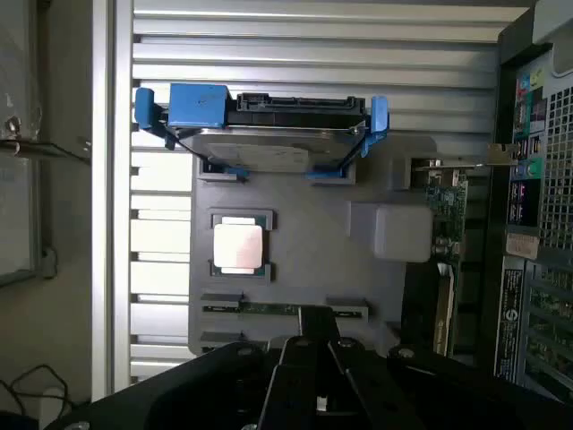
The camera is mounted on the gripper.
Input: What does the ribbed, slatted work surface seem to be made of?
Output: Metal, probably aluminium
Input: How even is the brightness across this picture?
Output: It is uneven, with bright glare on the slats at the left and dark areas near the gripper and the right side.
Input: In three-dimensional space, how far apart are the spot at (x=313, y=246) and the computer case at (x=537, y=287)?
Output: Around 18.7 centimetres.
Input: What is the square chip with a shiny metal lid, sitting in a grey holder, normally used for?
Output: Processing data in a computer
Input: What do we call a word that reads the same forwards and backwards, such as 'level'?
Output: A word that reads the same in both directions is called a palindrome.
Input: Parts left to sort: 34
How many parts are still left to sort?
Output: 34 parts
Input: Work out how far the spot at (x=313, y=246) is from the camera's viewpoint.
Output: The depth is 31.6 centimetres.
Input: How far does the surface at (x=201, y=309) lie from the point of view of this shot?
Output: It's 29.8 centimetres away.
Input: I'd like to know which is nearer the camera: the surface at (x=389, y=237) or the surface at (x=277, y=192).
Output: That's the surface at (x=389, y=237).
